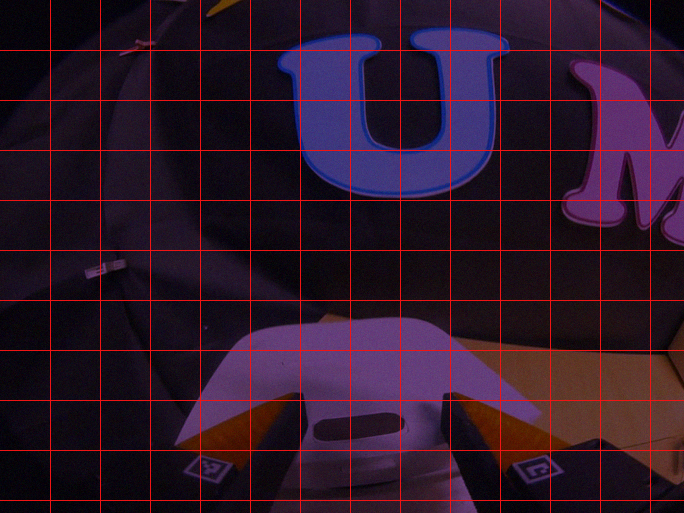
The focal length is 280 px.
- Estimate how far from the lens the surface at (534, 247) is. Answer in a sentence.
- The distance between the lens and the surface at (534, 247) is 35.2 cm.
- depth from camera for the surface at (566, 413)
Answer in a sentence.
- The camera is separated from the surface at (566, 413) by 28.9 cm.
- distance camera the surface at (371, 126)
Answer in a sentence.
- Seen from the camera, the surface at (371, 126) lies at a depth of 35.5 cm.
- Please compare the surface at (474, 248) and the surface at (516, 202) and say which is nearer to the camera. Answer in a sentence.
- Looking at the surface at (474, 248) and the surface at (516, 202), what sits nearer the lens is the surface at (516, 202).
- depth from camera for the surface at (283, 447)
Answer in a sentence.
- The surface at (283, 447) appears at a camera distance of 10.0 cm.
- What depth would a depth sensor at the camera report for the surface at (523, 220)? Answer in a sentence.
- Seen from the camera, the surface at (523, 220) lies at a depth of 33.9 cm.
